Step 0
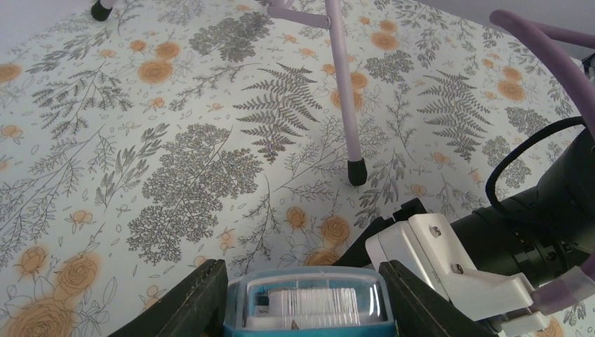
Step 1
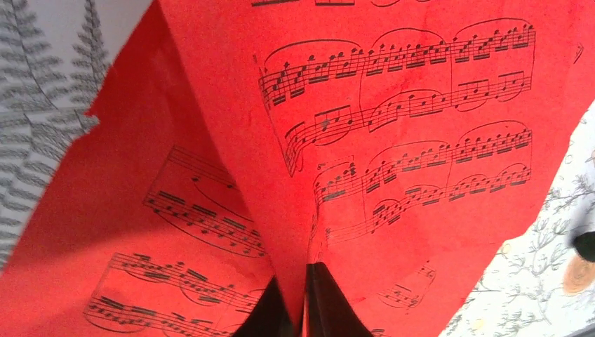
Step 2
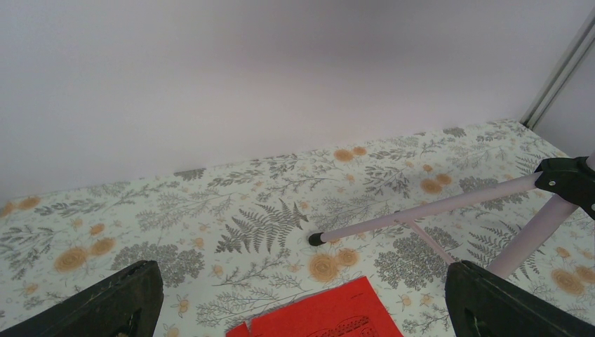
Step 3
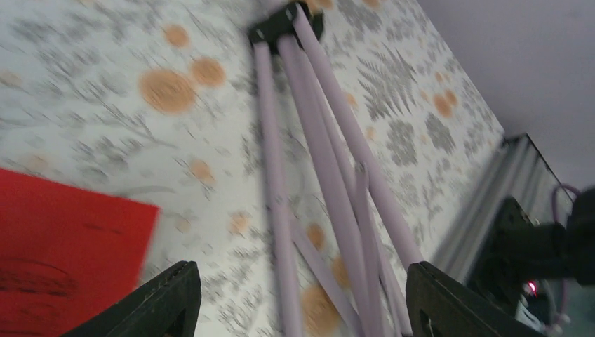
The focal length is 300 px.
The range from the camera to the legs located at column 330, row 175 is 22.6 cm.
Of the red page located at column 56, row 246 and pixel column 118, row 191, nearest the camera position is the red page located at column 56, row 246.
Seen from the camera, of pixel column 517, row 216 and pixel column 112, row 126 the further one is pixel column 517, row 216.
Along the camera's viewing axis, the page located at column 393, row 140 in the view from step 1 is 13.4 cm out.
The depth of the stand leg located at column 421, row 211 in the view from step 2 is 34.7 cm.
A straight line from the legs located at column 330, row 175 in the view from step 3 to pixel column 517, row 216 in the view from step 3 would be 35.7 cm long.
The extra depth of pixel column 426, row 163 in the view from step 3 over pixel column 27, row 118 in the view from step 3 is 20.0 cm.
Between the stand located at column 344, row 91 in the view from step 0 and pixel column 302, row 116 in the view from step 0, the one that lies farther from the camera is pixel column 302, row 116 in the view from step 0.
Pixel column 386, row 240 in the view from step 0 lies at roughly 15.5 cm from the camera.
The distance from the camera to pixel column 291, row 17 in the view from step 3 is 26.3 cm.
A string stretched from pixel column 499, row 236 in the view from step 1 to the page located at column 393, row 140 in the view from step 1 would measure 10.1 cm.
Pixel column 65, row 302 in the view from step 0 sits 23.2 cm from the camera.
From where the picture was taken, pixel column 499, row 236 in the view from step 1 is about 17.5 cm away.
